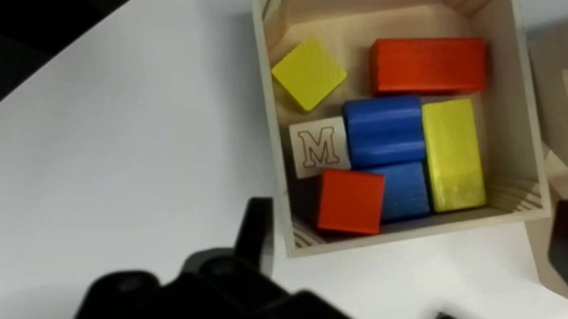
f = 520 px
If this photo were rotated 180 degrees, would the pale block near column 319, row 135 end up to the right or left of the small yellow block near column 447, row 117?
Right
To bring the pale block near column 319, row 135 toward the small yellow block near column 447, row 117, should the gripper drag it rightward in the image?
Yes
